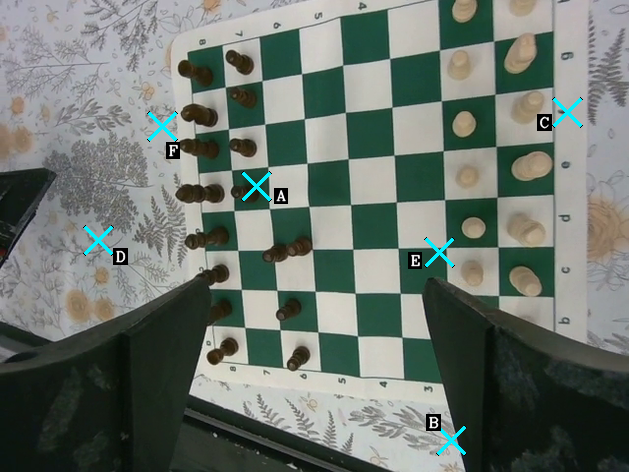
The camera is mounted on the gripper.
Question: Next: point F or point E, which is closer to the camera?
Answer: Point E

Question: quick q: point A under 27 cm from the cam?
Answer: Nope

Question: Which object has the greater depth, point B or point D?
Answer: Point D

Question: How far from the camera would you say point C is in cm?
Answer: Around 26.3 cm

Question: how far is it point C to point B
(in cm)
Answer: Around 26.7 cm

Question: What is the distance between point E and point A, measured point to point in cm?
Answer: Around 16.8 cm

